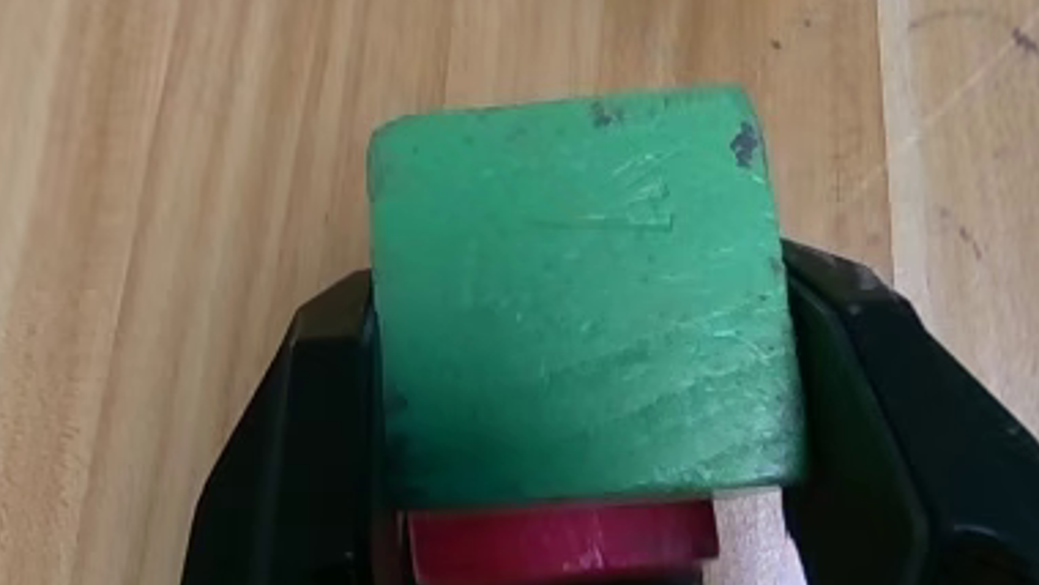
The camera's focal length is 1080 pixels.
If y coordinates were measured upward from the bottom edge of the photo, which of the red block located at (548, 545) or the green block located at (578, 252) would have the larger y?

the green block

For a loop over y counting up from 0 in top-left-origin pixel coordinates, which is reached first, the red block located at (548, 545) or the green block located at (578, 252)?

the green block

